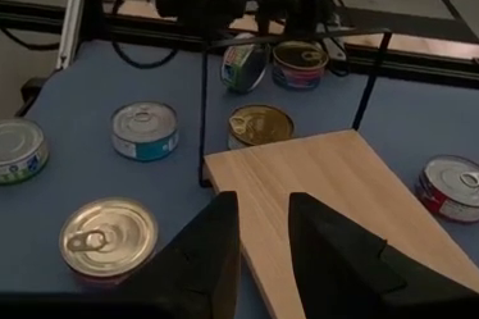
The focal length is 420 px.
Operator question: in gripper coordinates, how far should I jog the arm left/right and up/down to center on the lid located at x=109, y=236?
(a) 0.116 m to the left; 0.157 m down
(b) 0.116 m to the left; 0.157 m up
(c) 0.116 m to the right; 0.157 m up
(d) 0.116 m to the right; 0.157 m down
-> (a)
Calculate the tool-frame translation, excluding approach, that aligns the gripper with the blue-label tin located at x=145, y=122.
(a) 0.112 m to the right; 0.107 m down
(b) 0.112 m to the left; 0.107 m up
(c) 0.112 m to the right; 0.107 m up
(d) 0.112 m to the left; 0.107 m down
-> (d)
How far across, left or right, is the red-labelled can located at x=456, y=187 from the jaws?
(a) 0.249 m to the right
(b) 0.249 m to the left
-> (a)
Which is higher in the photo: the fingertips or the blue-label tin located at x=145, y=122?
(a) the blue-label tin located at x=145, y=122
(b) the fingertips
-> (a)
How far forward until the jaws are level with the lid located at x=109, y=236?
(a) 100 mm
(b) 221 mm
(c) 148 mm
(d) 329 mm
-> (b)
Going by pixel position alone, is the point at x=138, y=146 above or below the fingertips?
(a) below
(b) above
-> (b)
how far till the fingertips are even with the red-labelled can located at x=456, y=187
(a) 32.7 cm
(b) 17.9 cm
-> (a)
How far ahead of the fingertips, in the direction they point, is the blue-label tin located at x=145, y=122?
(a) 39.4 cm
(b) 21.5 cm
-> (a)
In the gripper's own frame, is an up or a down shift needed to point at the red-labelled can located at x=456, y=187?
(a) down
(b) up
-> (a)
